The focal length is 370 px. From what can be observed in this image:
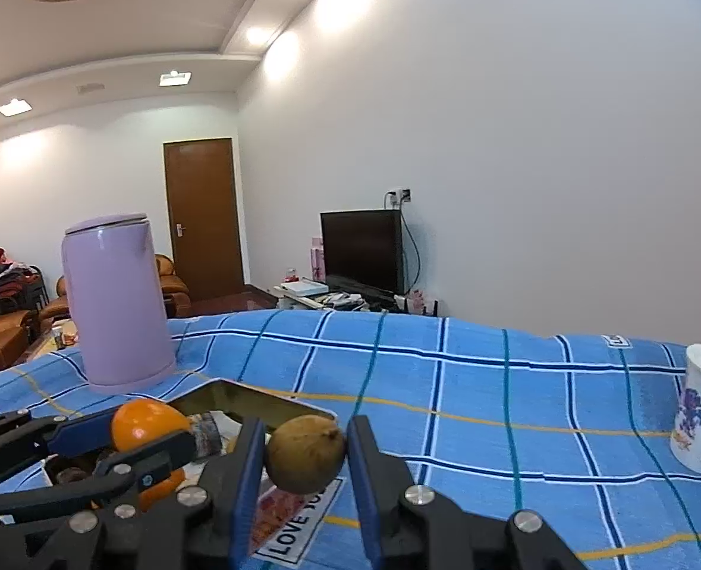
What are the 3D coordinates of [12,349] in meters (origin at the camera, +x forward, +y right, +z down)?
(1.938, -2.665, 0.409)

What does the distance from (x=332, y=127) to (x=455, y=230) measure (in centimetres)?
130.4

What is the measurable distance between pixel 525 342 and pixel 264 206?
3701mm

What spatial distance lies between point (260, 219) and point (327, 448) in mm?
4018

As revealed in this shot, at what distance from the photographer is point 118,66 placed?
2.701m

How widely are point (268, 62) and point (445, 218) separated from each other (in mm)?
2773

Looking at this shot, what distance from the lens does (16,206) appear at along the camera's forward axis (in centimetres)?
288.2

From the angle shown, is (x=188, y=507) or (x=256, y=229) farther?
(x=256, y=229)

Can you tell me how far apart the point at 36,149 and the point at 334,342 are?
4797 millimetres

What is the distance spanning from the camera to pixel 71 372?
0.412 metres

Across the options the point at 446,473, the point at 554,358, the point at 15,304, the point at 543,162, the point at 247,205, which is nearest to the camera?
the point at 446,473

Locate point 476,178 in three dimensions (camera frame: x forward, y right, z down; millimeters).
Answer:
(1529, 571, -488)

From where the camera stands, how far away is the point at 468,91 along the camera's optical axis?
145.3 cm

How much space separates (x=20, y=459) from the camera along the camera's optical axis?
0.329 feet

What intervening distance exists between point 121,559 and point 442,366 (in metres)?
0.373

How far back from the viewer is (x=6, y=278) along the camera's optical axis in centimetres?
257.5

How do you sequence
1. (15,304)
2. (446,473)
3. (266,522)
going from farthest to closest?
(15,304), (446,473), (266,522)

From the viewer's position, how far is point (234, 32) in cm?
275.3

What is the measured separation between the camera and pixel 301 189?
9.769 feet

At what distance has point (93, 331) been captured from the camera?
14.82 inches

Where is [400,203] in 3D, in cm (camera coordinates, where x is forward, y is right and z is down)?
(196.1, 27.8, -44.7)

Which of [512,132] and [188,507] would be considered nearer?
[188,507]

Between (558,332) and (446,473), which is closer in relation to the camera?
(446,473)
